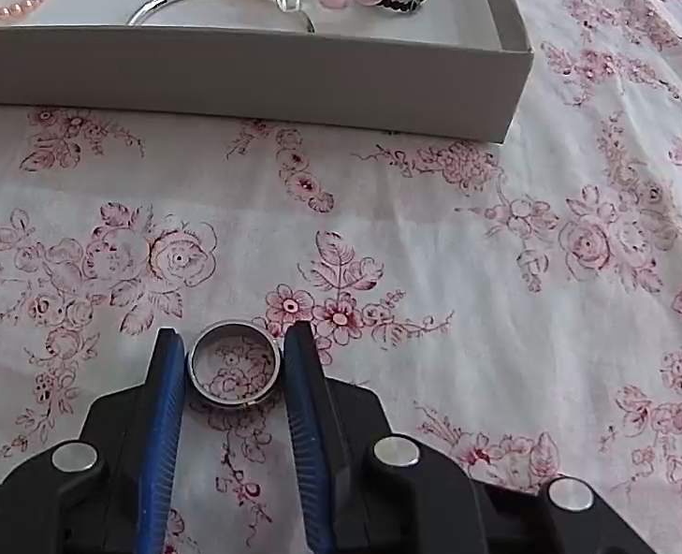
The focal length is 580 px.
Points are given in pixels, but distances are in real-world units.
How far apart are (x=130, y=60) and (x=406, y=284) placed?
0.322 ft

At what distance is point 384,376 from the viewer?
132mm

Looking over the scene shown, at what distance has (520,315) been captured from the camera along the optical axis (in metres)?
0.144

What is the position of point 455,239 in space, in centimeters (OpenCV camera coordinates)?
(3.1, -1.0, 15.5)

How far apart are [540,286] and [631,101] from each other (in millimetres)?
102

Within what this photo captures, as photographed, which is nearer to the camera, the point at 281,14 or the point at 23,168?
the point at 23,168

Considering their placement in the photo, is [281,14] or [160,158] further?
[281,14]

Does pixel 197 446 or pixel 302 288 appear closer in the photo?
pixel 197 446

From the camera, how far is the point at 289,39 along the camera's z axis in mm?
142

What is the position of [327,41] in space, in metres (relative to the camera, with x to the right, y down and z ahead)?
(-0.002, -0.061, 0.142)

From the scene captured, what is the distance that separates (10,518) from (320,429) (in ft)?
0.150

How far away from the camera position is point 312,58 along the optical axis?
0.148 meters

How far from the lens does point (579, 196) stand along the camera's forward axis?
6.60 inches

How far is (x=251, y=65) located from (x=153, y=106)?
3.6cm

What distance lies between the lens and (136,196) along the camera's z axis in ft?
0.497

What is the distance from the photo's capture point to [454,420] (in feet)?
0.419

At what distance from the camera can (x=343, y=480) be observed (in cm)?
7.6

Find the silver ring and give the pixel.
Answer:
[233,364]
